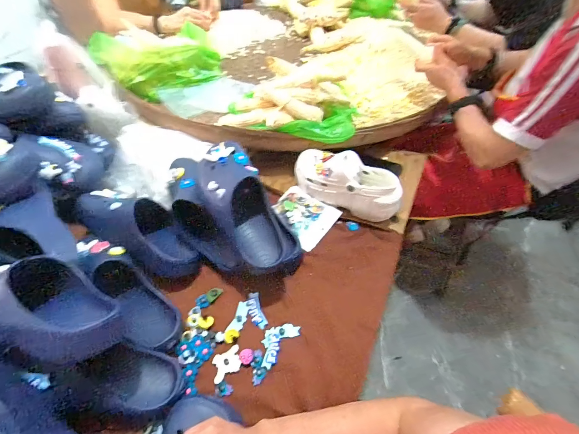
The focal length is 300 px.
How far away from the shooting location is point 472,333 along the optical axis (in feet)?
3.60

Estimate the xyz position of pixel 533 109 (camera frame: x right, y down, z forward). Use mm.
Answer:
(456, -201, 551)

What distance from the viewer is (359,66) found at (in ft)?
3.23

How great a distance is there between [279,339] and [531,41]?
902 millimetres

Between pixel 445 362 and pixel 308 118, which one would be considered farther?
pixel 445 362

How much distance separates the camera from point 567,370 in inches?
40.46

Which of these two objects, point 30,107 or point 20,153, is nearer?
point 20,153

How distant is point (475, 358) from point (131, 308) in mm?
1138

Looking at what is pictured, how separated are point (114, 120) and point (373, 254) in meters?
0.71

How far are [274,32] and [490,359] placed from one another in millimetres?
1469

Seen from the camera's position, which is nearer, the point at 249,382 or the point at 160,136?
the point at 249,382

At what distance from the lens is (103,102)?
729 millimetres

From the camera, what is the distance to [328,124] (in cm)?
68.6

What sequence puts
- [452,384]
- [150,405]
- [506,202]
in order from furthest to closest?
[452,384]
[506,202]
[150,405]

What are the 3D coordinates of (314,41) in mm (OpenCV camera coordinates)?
(96, -674, 1131)

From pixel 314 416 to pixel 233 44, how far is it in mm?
1243

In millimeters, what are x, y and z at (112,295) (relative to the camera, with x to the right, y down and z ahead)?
(-274, 122, 458)

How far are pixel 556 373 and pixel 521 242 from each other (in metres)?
0.55

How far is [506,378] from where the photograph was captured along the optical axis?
1001 mm

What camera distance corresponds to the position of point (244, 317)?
52.1 centimetres

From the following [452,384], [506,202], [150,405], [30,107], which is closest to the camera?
[150,405]

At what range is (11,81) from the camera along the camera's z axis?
574mm

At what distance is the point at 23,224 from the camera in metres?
0.47
